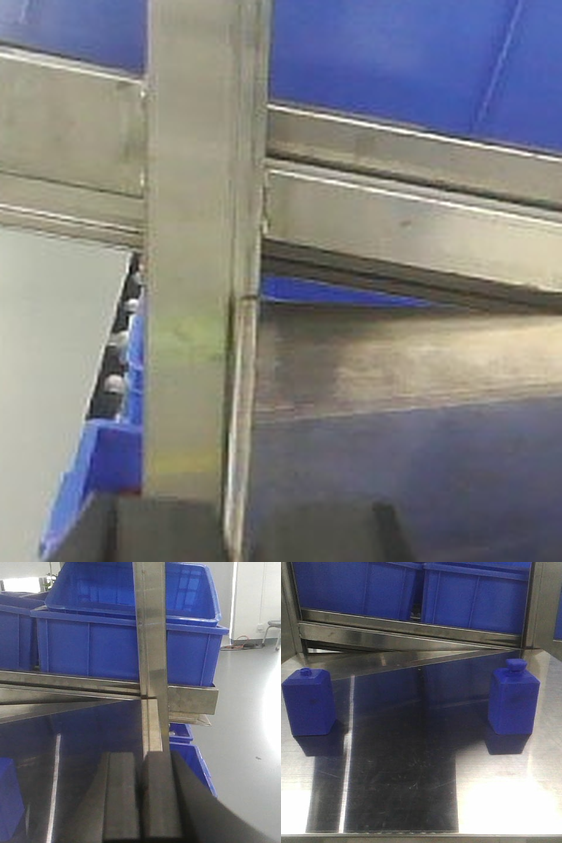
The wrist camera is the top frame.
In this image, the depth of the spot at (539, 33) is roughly 735mm.
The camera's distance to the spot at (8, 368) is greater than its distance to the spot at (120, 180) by 1455mm.
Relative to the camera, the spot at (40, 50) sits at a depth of 678mm.
